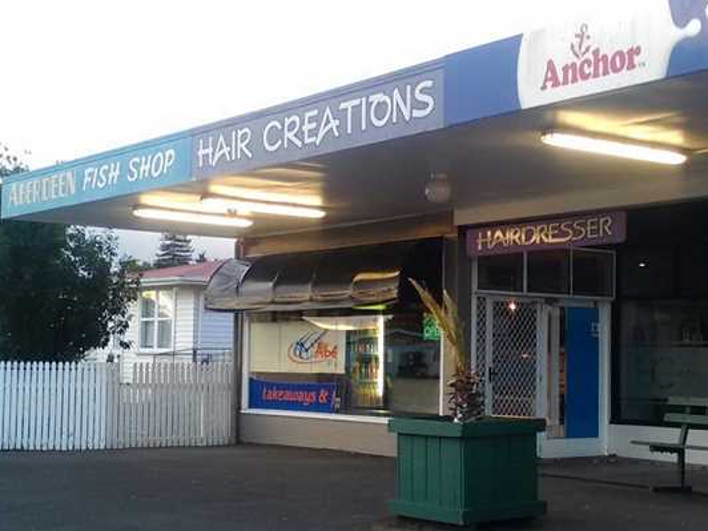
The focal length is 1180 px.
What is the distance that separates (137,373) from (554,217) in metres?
7.74

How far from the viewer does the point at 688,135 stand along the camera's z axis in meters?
11.6

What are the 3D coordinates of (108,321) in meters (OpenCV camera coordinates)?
(-4.44, 1.02, 21.81)

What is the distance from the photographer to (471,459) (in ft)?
32.9

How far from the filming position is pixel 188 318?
32.9m

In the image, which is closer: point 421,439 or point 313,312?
point 421,439

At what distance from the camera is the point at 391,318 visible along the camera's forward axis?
17.5 metres

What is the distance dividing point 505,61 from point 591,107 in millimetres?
851

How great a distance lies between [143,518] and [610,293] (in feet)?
26.4

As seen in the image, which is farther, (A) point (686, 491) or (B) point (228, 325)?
(B) point (228, 325)

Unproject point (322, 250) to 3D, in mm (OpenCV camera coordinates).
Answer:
(-481, -226, 18510)

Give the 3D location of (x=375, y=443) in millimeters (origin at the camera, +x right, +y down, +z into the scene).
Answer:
(319, 2596, 17162)

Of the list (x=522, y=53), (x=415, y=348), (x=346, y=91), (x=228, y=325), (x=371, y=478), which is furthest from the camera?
(x=228, y=325)

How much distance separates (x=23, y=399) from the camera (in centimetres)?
1842

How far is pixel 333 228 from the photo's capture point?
1861 cm

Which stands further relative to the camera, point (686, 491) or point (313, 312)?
point (313, 312)

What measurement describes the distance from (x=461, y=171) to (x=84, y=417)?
8.17m

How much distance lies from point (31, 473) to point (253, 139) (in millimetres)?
5463

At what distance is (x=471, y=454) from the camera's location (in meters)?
10.0

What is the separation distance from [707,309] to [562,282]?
83.6 inches

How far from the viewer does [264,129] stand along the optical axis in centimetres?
1298

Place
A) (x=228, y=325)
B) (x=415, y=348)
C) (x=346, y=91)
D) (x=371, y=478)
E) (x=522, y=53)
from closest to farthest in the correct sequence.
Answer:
(x=522, y=53)
(x=346, y=91)
(x=371, y=478)
(x=415, y=348)
(x=228, y=325)

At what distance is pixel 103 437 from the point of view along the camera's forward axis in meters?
18.8
